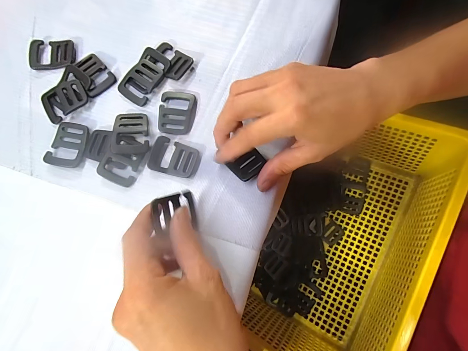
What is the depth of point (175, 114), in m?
0.25
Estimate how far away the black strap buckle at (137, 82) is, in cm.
25.7
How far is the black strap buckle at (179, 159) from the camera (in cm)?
24.2
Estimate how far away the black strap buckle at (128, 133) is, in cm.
24.2
